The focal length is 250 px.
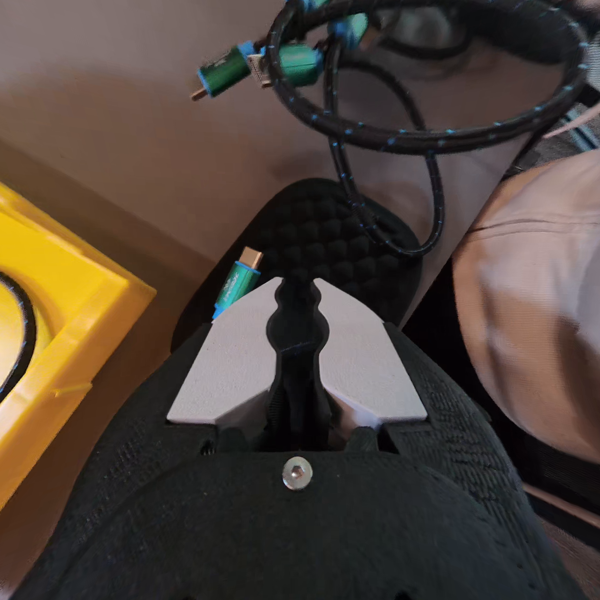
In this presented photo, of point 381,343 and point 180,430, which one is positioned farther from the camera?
point 381,343

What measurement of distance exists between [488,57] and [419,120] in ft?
0.465

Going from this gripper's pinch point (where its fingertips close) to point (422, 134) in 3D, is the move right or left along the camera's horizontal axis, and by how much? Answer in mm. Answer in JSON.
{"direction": "right", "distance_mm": 38}

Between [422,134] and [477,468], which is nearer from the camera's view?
[477,468]

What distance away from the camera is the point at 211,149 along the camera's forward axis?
209 millimetres

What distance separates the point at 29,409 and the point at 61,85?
0.871 ft

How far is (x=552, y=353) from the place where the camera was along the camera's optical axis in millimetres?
174

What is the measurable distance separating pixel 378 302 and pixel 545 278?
0.119 meters

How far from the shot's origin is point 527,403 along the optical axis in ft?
0.650

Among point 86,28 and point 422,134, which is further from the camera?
point 86,28

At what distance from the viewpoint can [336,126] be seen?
0.084m

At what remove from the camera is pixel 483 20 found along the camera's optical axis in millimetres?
238

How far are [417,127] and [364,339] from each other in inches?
7.62

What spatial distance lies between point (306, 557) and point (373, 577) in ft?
0.033

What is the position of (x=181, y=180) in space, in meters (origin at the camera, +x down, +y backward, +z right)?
(-0.095, -0.201, -0.095)

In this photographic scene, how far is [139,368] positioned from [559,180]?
0.339m

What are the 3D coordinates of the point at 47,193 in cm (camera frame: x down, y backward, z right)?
(-8.2, -19.3, -19.4)

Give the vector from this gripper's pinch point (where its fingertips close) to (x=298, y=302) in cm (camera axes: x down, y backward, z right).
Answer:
(1.1, -2.3, 0.0)

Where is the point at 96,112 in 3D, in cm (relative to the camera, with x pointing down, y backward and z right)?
(-15.7, -21.1, -17.1)

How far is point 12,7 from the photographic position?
0.756 ft

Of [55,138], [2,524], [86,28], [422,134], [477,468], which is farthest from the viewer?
[86,28]

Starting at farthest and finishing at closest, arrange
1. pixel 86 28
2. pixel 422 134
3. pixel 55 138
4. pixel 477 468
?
pixel 86 28 → pixel 55 138 → pixel 422 134 → pixel 477 468

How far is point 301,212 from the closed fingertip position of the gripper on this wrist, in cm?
6.6

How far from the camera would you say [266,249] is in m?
0.174

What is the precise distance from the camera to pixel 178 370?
0.076 metres

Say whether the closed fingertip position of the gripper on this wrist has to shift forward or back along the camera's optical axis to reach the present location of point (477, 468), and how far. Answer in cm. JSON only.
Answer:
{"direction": "back", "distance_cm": 9.0}

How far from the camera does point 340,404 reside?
0.067 metres
